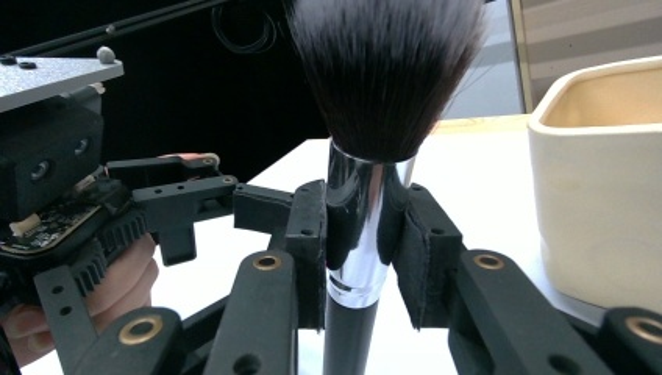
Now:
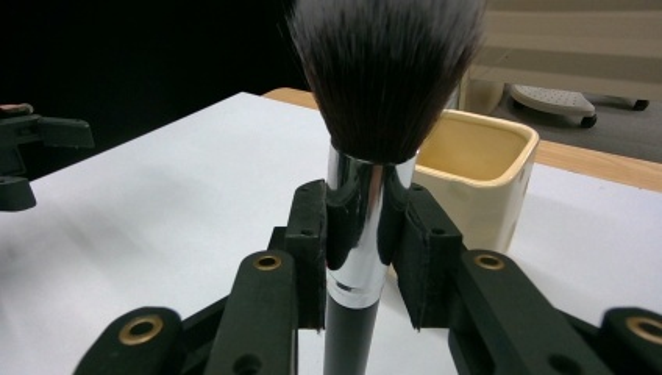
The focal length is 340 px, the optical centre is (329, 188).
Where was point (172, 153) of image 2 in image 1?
hidden
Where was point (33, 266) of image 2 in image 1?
hidden
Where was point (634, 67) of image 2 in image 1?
out of view
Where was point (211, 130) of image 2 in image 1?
[287, 180]
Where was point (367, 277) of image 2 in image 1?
moved
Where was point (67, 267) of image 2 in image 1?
hidden
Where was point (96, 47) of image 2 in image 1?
[167, 137]
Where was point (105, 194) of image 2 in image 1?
[198, 263]
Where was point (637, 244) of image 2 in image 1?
out of view
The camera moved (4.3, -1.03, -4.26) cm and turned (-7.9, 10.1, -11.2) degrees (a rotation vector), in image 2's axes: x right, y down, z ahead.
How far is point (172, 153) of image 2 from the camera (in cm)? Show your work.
In image 1: hidden, so can't triangulate
Depth by eye ≈ 47.2 cm
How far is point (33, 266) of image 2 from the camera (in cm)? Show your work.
In image 1: hidden, so can't triangulate
Depth by eye ≈ 31.2 cm
